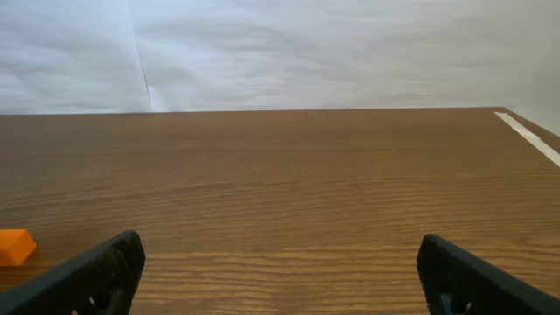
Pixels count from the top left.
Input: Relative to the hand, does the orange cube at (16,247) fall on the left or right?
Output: My answer: left.
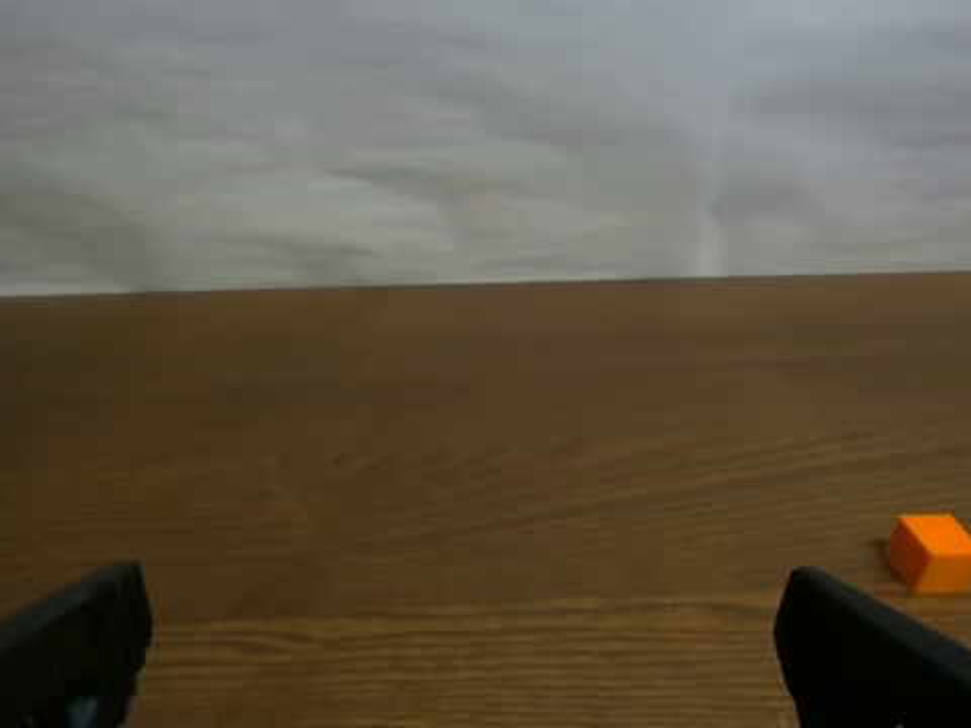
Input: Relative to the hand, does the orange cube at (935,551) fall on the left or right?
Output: My answer: right.
